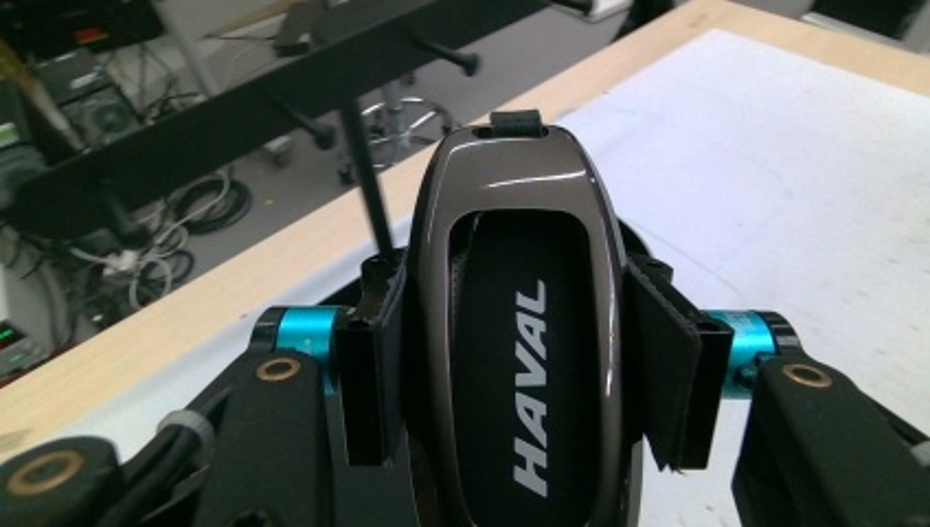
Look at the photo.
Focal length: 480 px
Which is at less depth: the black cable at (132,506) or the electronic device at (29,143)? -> the black cable
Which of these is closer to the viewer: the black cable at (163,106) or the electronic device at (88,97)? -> the electronic device
